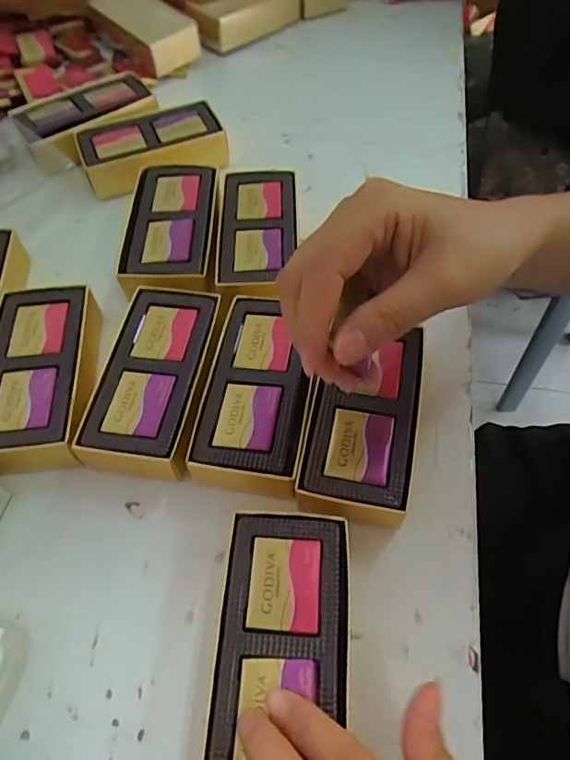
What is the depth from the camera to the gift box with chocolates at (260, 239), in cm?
37.3
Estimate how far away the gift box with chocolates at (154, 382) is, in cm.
30.7
